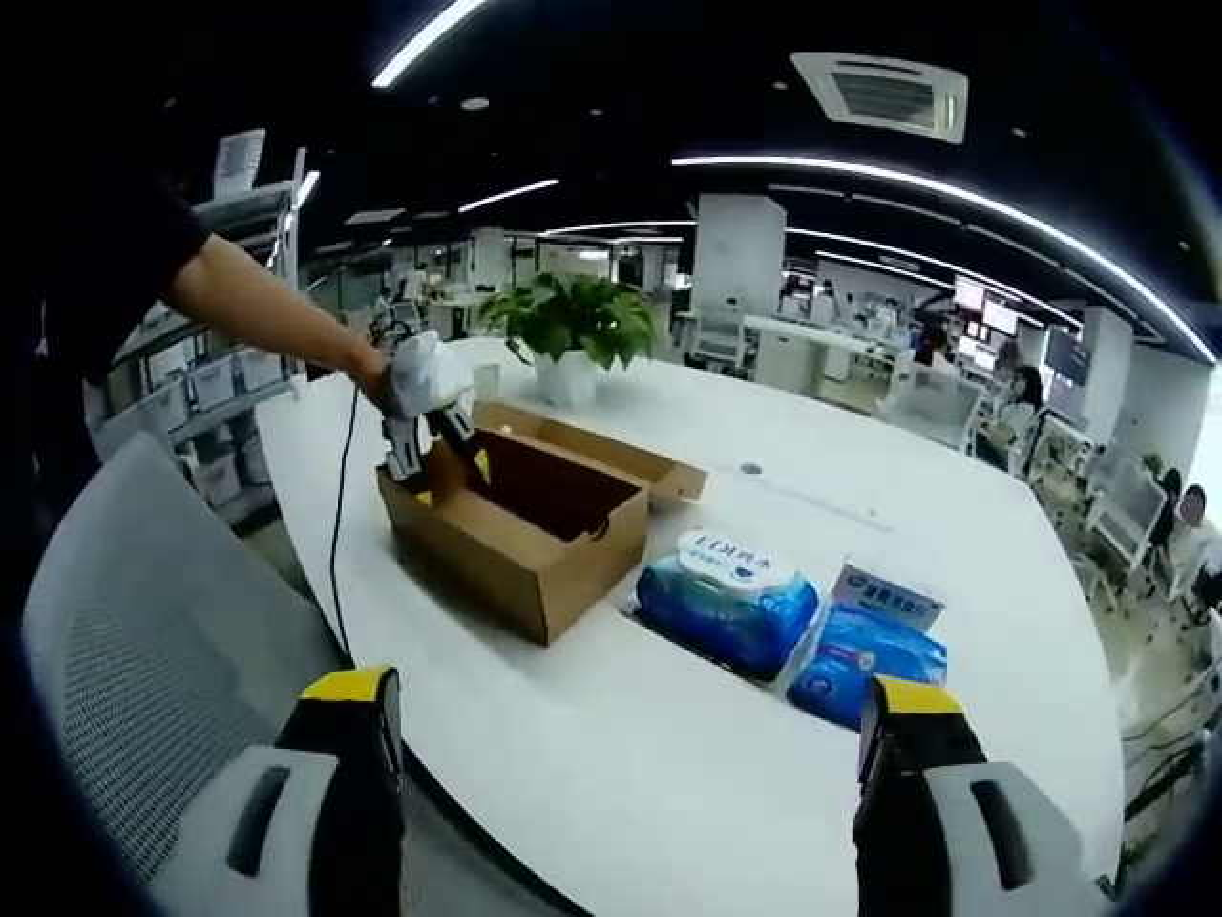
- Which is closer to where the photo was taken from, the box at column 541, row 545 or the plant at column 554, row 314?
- The box
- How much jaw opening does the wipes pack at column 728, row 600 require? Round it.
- Approx. 10 centimeters
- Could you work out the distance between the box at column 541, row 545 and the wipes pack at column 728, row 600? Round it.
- Approx. 23 centimeters
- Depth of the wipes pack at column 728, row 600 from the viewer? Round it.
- Approx. 31 centimeters
